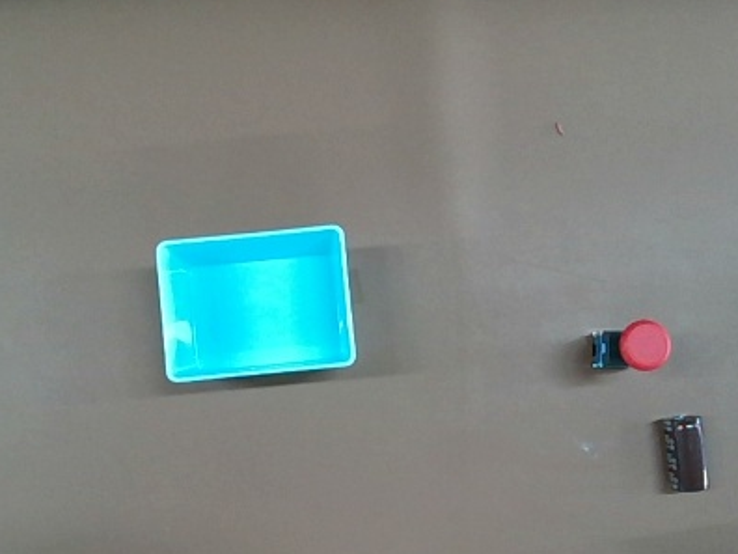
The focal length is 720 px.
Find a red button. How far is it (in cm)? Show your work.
Position in the image: (643, 342)
Edges: (619, 345), (671, 345)
Size in the image = 671 - 619 = 52 px
Physical size ~ 4.0 cm
Depth = focal length * physical size / size in the image = 720 * 4.0 / 52 = 55.4 cm
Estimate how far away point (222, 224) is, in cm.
62.3
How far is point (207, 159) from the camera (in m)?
0.624
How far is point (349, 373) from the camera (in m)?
0.623
